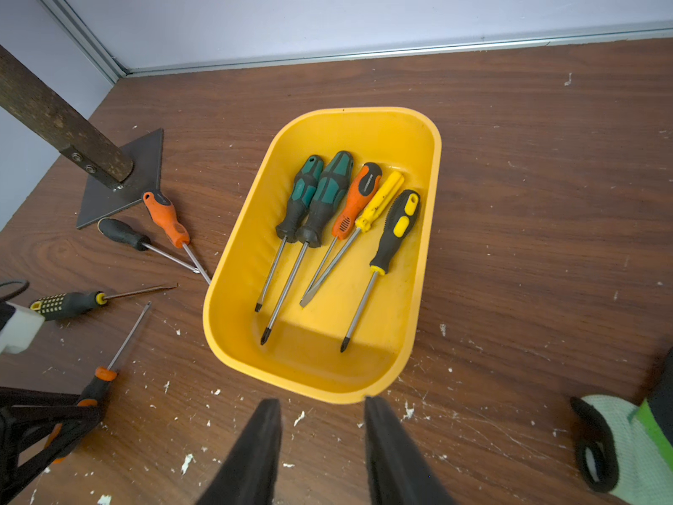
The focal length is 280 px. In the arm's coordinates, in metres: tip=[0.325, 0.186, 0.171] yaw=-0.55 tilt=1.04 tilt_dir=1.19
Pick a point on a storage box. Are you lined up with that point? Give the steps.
Storage box: pixel (243, 245)
Going straight down, the gripper lands at: (372, 431)
Offset right in the image: about -0.100 m
Offset up in the image: about 0.143 m
Image right, in the arm's axes = (cos(yaw), sin(yaw)) = (cos(-0.55), sin(-0.55)) = (0.853, -0.523)
Image up, in the arm's axes = (-sin(yaw), cos(yaw)) = (0.523, 0.853)
Move = offset right * image right + offset up * image up = -0.100 * (0.853, -0.523) + 0.143 * (0.523, 0.853) = (-0.011, 0.174) m
New position = tip + move = (0.325, 0.186) + (-0.011, 0.174) = (0.314, 0.360) m
Distance to move = sqrt((-0.011)^2 + 0.174^2) = 0.174 m
Lined up (within 0.02 m)? 0.174 >= 0.02, so no
